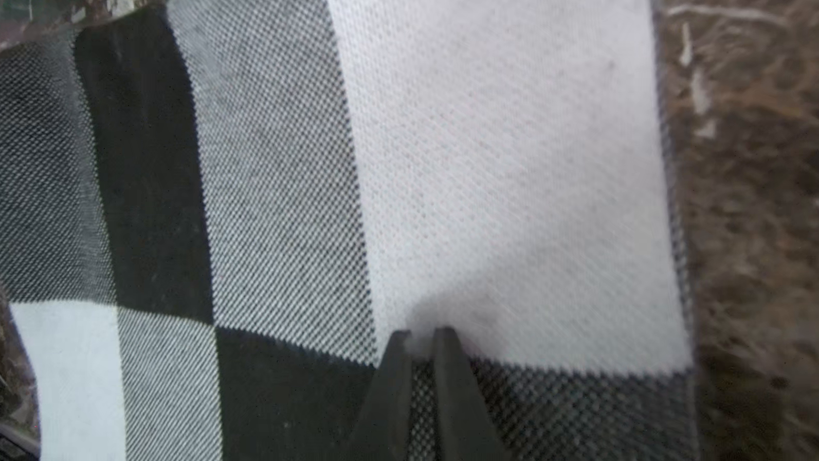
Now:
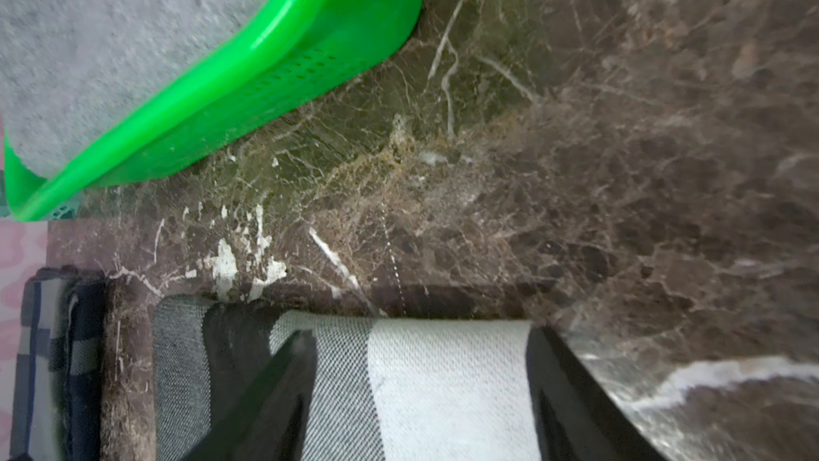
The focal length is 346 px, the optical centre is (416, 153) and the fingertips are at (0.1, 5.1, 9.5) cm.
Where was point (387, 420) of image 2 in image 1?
[350, 33]
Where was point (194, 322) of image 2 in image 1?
[63, 48]
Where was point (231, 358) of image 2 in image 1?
[122, 78]
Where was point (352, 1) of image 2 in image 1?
out of view
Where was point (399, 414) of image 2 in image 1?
[370, 14]
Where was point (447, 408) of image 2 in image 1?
out of view
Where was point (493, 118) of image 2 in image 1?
out of view
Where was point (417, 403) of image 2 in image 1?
out of view
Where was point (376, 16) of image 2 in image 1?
out of view
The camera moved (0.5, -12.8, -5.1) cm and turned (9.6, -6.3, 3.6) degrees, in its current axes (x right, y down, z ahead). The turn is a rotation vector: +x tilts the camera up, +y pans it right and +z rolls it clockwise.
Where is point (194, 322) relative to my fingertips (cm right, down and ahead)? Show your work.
Same point in image 1: (63, 48)
Lens distortion: small
Corrected for the turn = (63, 48) rotated by (-9.6, 6.3, -3.6) degrees = (138, 134)
Parallax in y = 134 - 322 = -188 px
Pixels from centre = 134 - 153 = -19 px
Depth = (focal length · move down - pixels from centre · move ahead) / parallax = (346 · (-12.8) - (-19) · (-5.1)) / (-188) = (-4428.8 - 96.9) / (-188) = -4525.7 / (-188) = 24.1 cm
Right of the camera ≈ -15.5 cm
Down from the camera ≈ 11.0 cm
Offset = (right, down, depth) - fingertips = (-15.5, 11.0, 24.1) - (0.1, 5.1, 9.5) = (-15.6, 5.9, 14.6) cm
Is that point where the fingertips would close? no
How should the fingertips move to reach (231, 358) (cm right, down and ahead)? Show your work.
Same point in image 1: (122, 78)
Lens distortion: small
Corrected for the turn = (122, 78) rotated by (-9.6, 6.3, -3.6) degrees = (184, 156)
Parallax in y = 156 - 358 = -202 px
Pixels from centre = 156 - 153 = 3 px
Depth = (focal length · move down - pixels from centre · move ahead) / parallax = (346 · (-12.8) - 3 · (-5.1)) / (-202) = (-4428.8 - (-15.3)) / (-202) = -4413.5 / (-202) = 21.8 cm
Right of the camera ≈ -11.7 cm
Down from the camera ≈ 12.1 cm
Offset = (right, down, depth) - fingertips = (-11.7, 12.1, 21.8) - (0.1, 5.1, 9.5) = (-11.8, 7.0, 12.3) cm
Is that point where the fingertips would close? no
